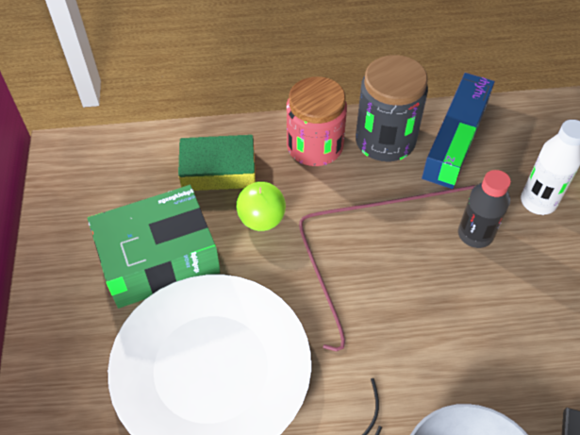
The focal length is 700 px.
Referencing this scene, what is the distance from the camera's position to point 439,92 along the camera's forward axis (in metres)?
2.314

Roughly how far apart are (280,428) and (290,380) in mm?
59

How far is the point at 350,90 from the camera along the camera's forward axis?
2321 mm

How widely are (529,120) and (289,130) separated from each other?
363 millimetres

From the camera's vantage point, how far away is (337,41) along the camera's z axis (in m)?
2.455

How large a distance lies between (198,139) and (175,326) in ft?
0.899

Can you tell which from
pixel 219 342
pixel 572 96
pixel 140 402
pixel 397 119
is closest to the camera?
pixel 140 402

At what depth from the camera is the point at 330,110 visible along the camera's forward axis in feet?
2.991

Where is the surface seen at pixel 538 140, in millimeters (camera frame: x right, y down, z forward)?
(357, -111, 1017)

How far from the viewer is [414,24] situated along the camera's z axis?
2.506 metres

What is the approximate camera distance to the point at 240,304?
852 mm

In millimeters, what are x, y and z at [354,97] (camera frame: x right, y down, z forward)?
(210, -392, 2301)

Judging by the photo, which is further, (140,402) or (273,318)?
(273,318)

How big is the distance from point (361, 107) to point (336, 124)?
0.046 meters

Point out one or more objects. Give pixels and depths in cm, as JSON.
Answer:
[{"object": "jar", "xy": [390, 108], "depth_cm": 90.4}, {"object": "plate", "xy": [209, 369], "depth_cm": 80.9}, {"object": "bottle", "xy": [485, 209], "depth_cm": 84.7}]

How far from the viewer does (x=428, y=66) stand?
7.817 ft

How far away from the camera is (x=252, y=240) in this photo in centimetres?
91.8

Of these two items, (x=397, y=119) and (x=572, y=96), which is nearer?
(x=397, y=119)
